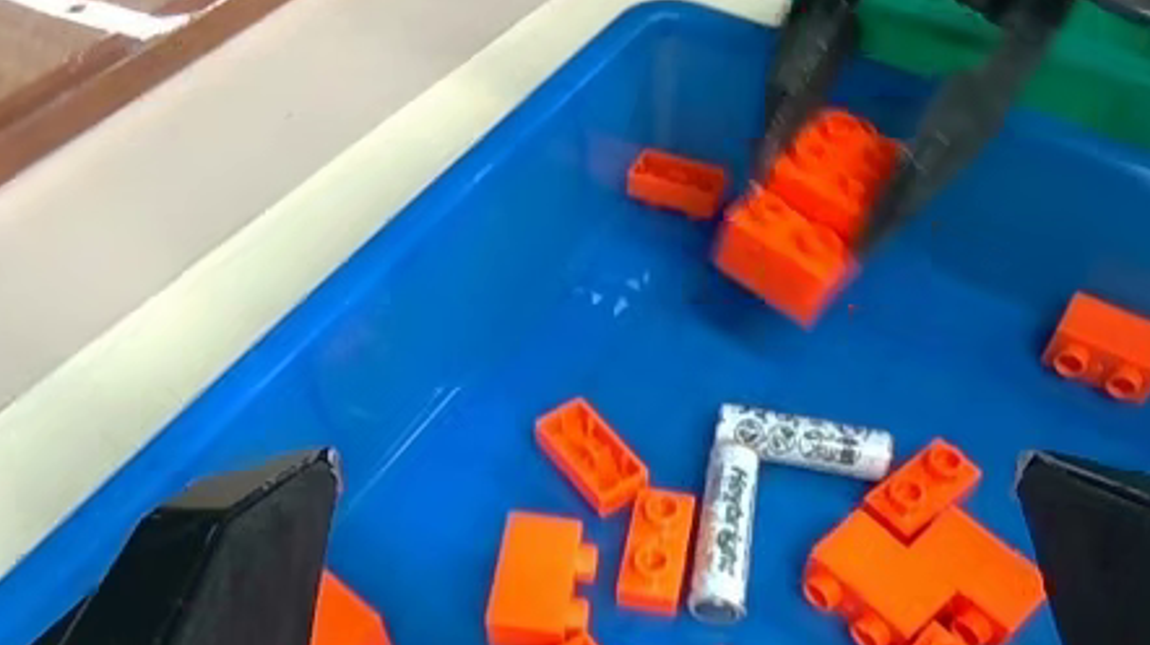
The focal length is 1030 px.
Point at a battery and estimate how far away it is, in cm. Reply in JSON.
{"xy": [815, 443], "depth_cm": 26.1}
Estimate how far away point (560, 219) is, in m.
0.30
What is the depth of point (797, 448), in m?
0.26
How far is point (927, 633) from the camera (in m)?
0.22
